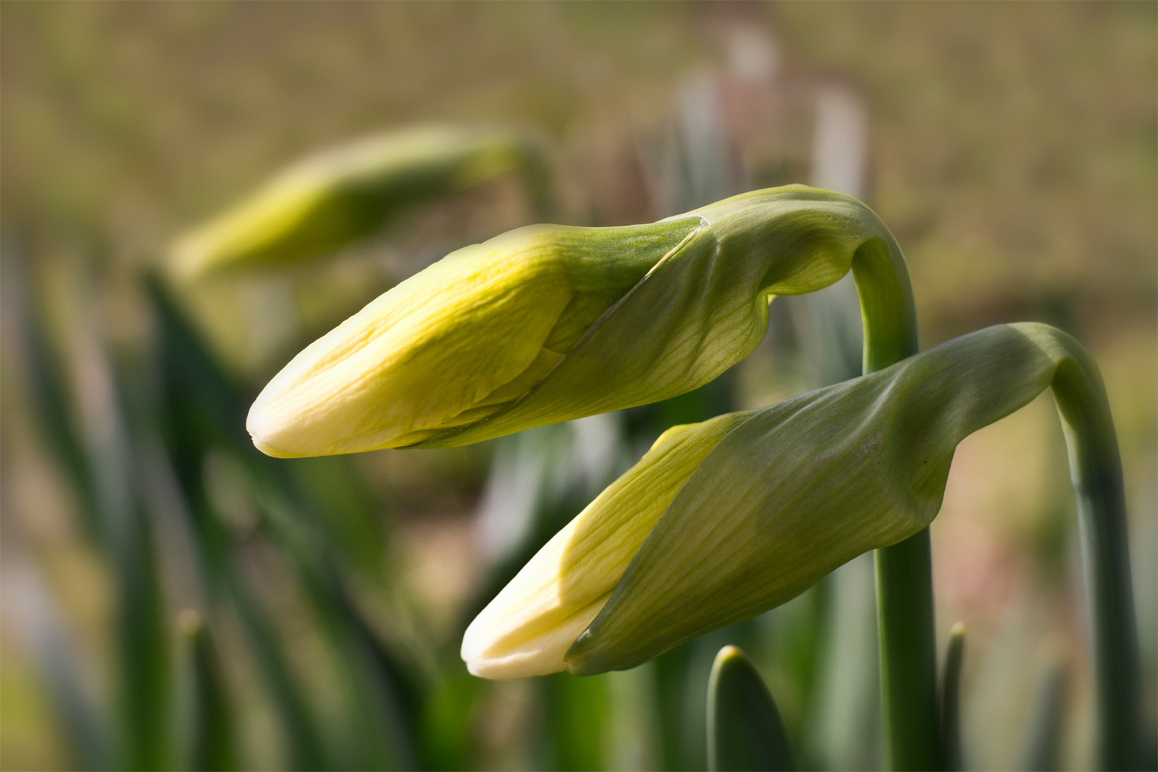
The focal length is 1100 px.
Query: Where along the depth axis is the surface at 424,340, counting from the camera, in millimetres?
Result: 115
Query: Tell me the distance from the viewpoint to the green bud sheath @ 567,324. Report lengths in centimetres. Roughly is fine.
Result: 12
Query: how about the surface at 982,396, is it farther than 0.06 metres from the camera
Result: Yep
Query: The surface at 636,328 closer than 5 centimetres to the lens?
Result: Nope
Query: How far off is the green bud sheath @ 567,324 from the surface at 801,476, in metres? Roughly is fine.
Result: 0.03
